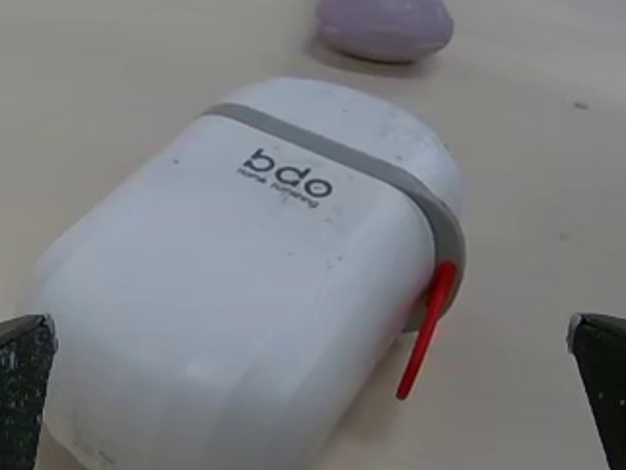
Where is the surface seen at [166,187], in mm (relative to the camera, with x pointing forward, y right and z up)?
(138, -27, 8)

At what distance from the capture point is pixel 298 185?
0.143m

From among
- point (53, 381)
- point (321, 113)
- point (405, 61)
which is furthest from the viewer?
point (405, 61)

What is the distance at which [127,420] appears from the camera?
0.362 ft

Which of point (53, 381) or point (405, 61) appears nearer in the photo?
point (53, 381)

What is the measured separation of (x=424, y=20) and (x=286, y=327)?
16.6cm

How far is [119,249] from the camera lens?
124 mm

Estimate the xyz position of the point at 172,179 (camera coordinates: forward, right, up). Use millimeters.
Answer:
(140, -26, 10)

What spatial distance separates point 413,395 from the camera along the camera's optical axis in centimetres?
15.4

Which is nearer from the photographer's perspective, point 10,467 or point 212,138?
point 10,467

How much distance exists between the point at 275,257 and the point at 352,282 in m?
0.014

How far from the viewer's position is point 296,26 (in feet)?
0.894

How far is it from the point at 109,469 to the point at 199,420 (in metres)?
0.019

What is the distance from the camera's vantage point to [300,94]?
168mm

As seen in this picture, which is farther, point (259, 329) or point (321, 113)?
point (321, 113)

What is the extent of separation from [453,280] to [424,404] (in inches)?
1.00

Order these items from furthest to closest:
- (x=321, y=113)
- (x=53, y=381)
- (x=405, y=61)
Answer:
(x=405, y=61) > (x=321, y=113) > (x=53, y=381)

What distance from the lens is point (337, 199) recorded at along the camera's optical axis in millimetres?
142

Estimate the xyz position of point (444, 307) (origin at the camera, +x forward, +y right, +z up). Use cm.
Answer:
(15.5, 2.6, -1.5)

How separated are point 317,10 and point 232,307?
0.173 m

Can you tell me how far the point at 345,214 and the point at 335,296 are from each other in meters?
0.019

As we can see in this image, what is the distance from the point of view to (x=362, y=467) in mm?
138

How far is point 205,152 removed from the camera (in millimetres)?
147
